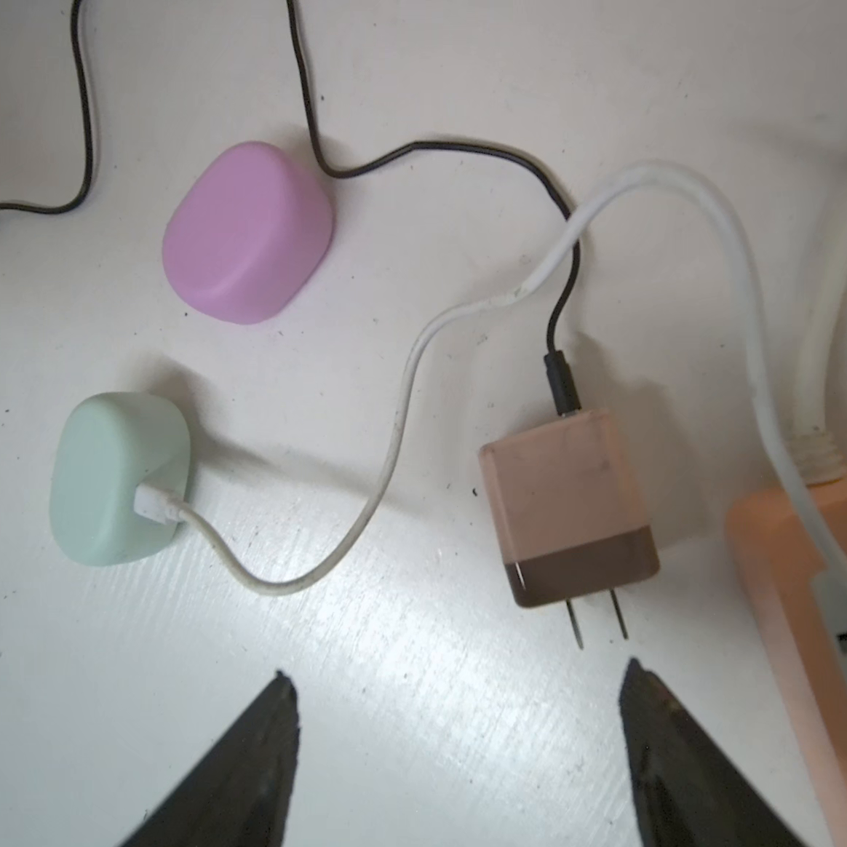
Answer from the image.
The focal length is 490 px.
What left-right and up-down translation of the end effector aligns it with the pink adapter at (247,238), leaving depth alone?
A) right: 70mm / up: 68mm
B) right: 70mm / down: 68mm
C) left: 70mm / down: 68mm
D) left: 70mm / up: 68mm

D)

how far is the pink adapter at (247,238) in front of gripper along the direction its pointing
A) 52mm
B) 107mm
C) 74mm
D) 36mm

B)

